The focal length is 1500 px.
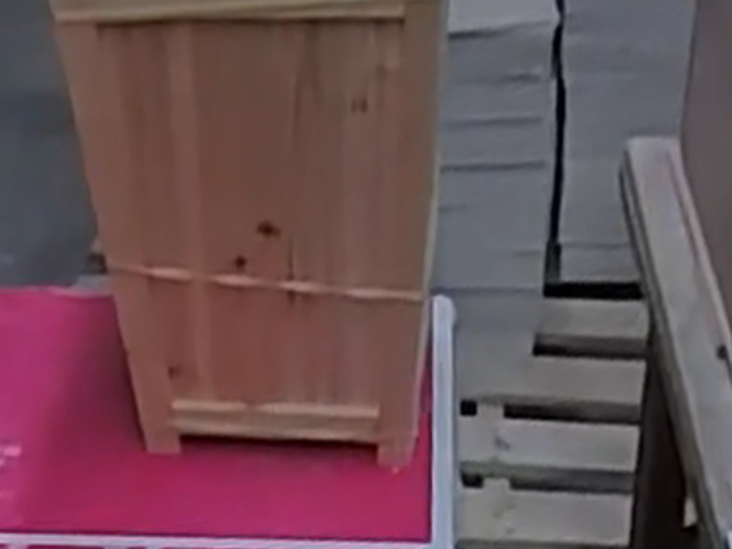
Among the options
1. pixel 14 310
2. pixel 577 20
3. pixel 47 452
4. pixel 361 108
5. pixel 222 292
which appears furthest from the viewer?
pixel 577 20

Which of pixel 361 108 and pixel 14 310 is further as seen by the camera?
pixel 14 310

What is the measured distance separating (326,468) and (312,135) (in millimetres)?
283

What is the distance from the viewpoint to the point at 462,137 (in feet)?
5.362

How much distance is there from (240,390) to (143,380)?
0.076 m

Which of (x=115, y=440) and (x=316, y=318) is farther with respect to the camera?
(x=115, y=440)

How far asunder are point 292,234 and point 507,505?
713 millimetres

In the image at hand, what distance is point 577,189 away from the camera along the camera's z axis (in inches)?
75.04

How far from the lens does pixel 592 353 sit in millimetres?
1833

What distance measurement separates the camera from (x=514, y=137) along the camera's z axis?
1.649m

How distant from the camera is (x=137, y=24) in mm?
920

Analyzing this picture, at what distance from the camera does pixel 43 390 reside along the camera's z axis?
120.9 cm

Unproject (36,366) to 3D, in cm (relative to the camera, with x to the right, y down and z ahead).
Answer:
(-27.6, 7.7, 123.3)

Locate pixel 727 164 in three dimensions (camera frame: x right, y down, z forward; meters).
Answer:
(0.193, -0.058, 0.829)

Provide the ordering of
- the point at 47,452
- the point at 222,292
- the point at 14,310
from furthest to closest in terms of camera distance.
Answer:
the point at 14,310, the point at 47,452, the point at 222,292

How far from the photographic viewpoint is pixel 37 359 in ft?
4.086

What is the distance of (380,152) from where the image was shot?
3.194ft

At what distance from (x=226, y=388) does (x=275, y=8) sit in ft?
1.032

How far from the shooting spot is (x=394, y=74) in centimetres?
93.8

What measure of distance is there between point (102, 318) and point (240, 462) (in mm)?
229

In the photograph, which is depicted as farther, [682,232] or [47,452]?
[47,452]

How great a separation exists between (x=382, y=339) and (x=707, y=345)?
0.331 m

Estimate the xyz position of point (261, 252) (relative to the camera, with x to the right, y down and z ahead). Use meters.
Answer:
(-0.071, -0.015, 1.023)
